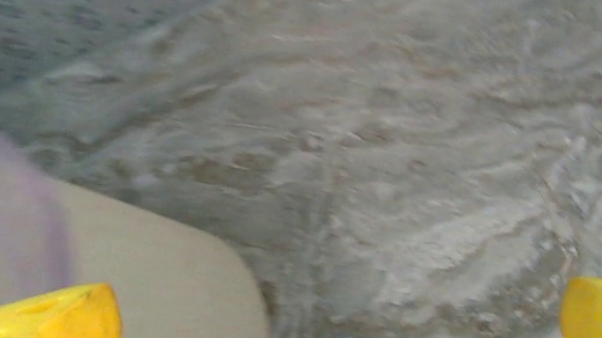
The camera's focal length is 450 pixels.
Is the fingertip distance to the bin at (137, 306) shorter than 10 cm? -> nope
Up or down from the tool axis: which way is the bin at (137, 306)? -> down
